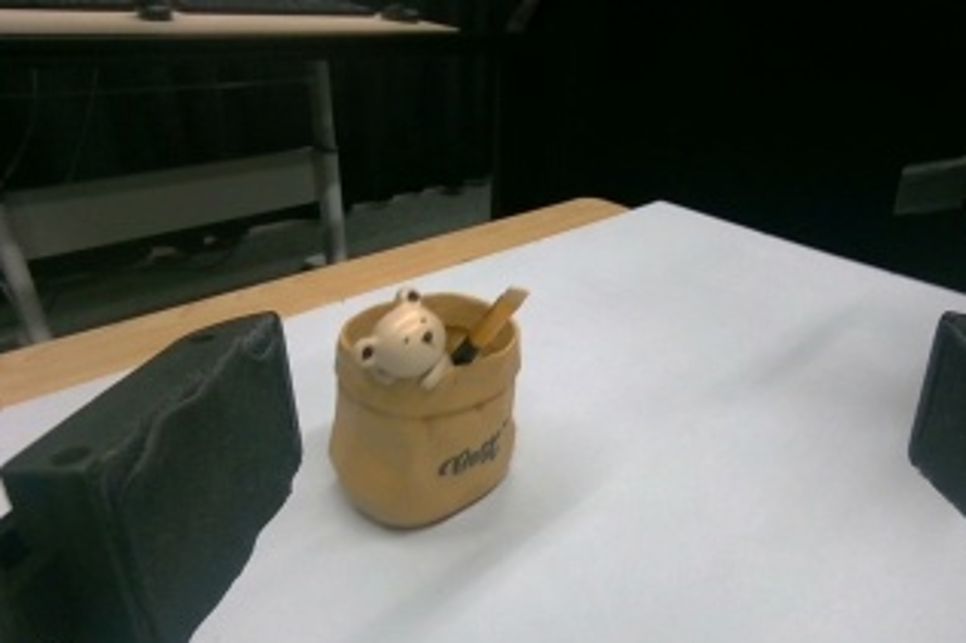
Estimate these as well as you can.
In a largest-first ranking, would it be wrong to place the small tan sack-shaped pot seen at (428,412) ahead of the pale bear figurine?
No
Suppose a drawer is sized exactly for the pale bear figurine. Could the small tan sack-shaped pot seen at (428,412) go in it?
No
